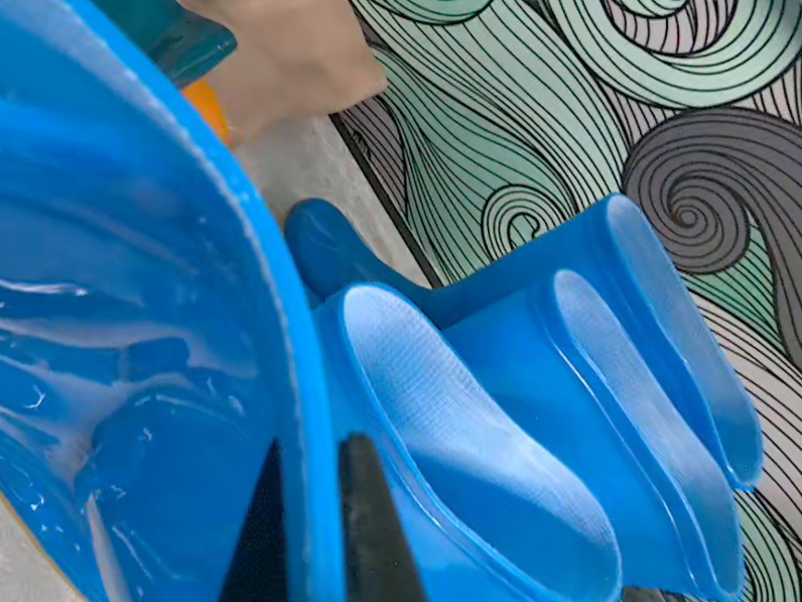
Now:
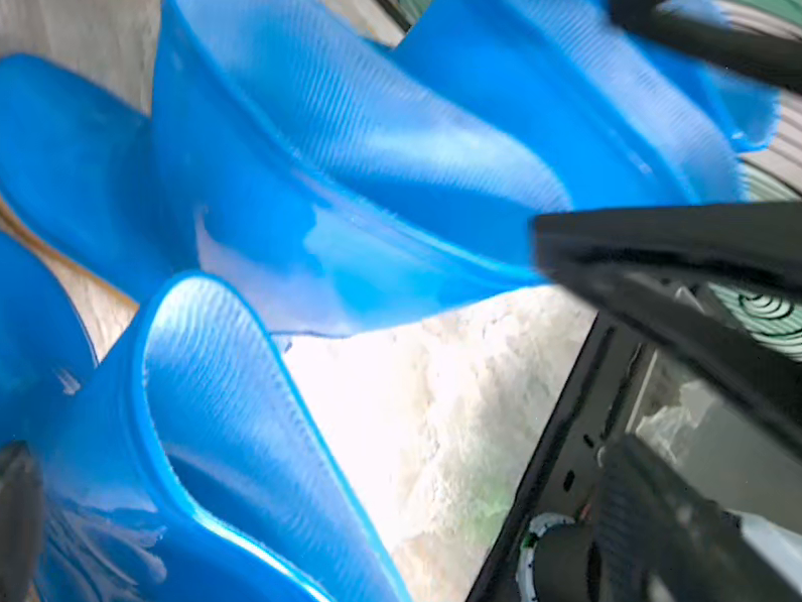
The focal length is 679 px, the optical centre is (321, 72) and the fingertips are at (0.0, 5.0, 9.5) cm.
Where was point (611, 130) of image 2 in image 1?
[635, 454]
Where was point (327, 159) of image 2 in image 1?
[414, 451]
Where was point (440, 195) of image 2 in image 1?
[497, 498]
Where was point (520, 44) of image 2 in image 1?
[570, 366]
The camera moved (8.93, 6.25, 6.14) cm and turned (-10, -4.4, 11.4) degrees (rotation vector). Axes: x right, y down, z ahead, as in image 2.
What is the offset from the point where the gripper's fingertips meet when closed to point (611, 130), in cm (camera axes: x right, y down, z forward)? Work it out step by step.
In image 1: (635, 454)
Lens distortion: small, but non-square pixels can throw off triangulation
Depth by eye: about 29.2 cm
Right of the camera: about 12.5 cm
Down from the camera: about 2.3 cm
From the fingertips = (right, down, depth) - fingertips = (12.5, 2.3, 29.2) - (0.0, 5.0, 9.5) = (12.5, -2.7, 19.7) cm
Is that point where the fingertips would close? no
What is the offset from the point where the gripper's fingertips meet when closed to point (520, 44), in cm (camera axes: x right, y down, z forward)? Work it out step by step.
In image 1: (570, 366)
Lens distortion: small, but non-square pixels can throw off triangulation
Depth by eye: about 29.2 cm
Right of the camera = (x - centre x) * depth / focal length = (520 - 321) * 29.2 / 679 = 8.6 cm
Down from the camera = (y - centre y) * depth / focal length = (44 - 72) * 29.2 / 679 = -1.2 cm
From the fingertips = (right, down, depth) - fingertips = (8.6, -1.2, 29.2) - (0.0, 5.0, 9.5) = (8.6, -6.2, 19.7) cm
Is that point where the fingertips would close? no
